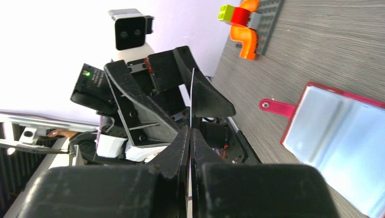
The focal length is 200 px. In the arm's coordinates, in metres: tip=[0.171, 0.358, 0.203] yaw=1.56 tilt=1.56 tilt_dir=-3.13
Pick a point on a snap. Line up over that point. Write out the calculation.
Snap: at (265, 105)
Spot straight below the gripper: (357, 164)
Offset right in the picture ≈ -0.067 m
Offset up in the picture ≈ 0.121 m
Picture right, in the arm's axes = (cos(yaw), sin(yaw)) = (cos(1.56), sin(1.56)) = (0.011, 1.000)
Picture up, in the arm's axes = (-sin(yaw), cos(yaw)) = (-1.000, 0.011)
Move = offset right * picture right + offset up * picture up = -0.067 * (0.011, 1.000) + 0.121 * (-1.000, 0.011) = (-0.122, -0.066) m
Goal = tip + move = (0.171, 0.358) + (-0.122, -0.066) = (0.049, 0.292) m
Distance to move = sqrt((-0.122)^2 + (-0.066)^2) = 0.139 m
Lined up already (within 0.02 m)? 0.139 >= 0.02, so no
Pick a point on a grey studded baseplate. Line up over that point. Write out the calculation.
Grey studded baseplate: at (268, 20)
Spot straight below the gripper: (357, 164)
Offset right in the picture ≈ -0.012 m
Offset up in the picture ≈ 0.304 m
Picture right, in the arm's axes = (cos(yaw), sin(yaw)) = (cos(1.56), sin(1.56)) = (0.011, 1.000)
Picture up, in the arm's axes = (-sin(yaw), cos(yaw)) = (-1.000, 0.011)
Move = offset right * picture right + offset up * picture up = -0.012 * (0.011, 1.000) + 0.304 * (-1.000, 0.011) = (-0.304, -0.009) m
Goal = tip + move = (0.171, 0.358) + (-0.304, -0.009) = (-0.133, 0.349) m
Distance to move = sqrt((-0.304)^2 + (-0.009)^2) = 0.304 m
Lined up already (within 0.02 m)? 0.304 >= 0.02, so no
